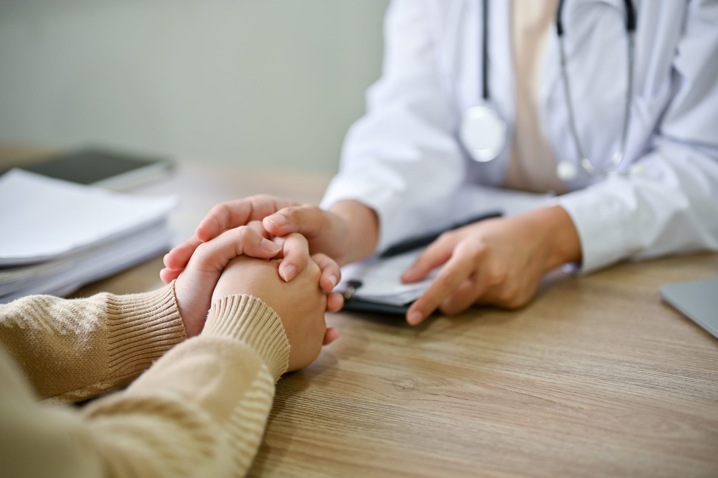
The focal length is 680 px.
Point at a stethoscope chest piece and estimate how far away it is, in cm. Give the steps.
Position in the image: (482, 133)
Edge pixels: (477, 106), (489, 160)
Size in the image = sqrt((489 - 477)**2 + (160 - 106)**2) = 55 px
True size ~ 6.7 cm
Depth = focal length * true size / size in the image = 680 * 6.7 / 55 = 82.8 cm
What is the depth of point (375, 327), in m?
0.600
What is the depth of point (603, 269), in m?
0.688
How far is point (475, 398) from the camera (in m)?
0.503
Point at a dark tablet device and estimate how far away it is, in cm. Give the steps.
Position in the image: (101, 168)
Edge pixels: (19, 165), (170, 169)
Size in the image = sqrt((170 - 19)**2 + (169 - 165)**2) = 151 px
True size ~ 22.5 cm
Depth = focal length * true size / size in the image = 680 * 22.5 / 151 = 101.3 cm
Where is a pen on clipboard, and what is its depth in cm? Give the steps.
Position in the image: (432, 236)
Edge pixels: (379, 256), (498, 211)
Size in the image = sqrt((498 - 379)**2 + (256 - 211)**2) = 127 px
True size ~ 13.5 cm
Depth = focal length * true size / size in the image = 680 * 13.5 / 127 = 72.3 cm
